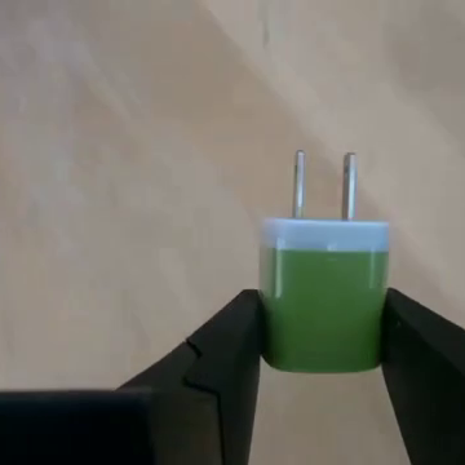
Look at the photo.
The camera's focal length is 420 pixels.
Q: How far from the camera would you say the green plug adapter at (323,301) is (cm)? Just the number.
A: 9.1
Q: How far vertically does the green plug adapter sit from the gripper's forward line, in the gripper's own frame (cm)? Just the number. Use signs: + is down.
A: -1.0
